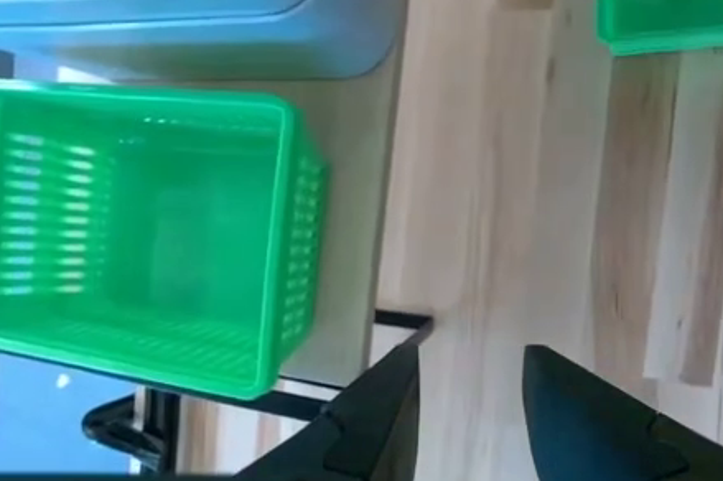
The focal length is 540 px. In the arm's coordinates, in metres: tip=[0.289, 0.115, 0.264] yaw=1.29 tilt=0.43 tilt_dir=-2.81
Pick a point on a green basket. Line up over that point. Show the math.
Green basket: pixel (149, 188)
Where the gripper would land: (548, 305)
Gap right in the image ≈ -0.195 m
Gap up in the image ≈ 0.067 m
Image right, in the arm's axes = (cos(yaw), sin(yaw)) = (cos(1.29), sin(1.29)) = (0.277, 0.961)
Image up, in the arm's axes = (-sin(yaw), cos(yaw)) = (-0.961, 0.277)
Move = gap right × image right + gap up × image up = -0.195 × (0.277, 0.961) + 0.067 × (-0.961, 0.277) = (-0.118, -0.169) m
New position = tip + move = (0.289, 0.115) + (-0.118, -0.169) = (0.171, -0.054) m
Length of the move = √((-0.118)² + (-0.169)²) = 0.206 m
Lined up before the move (within 0.02 m)? 0.206 ≥ 0.02, so no
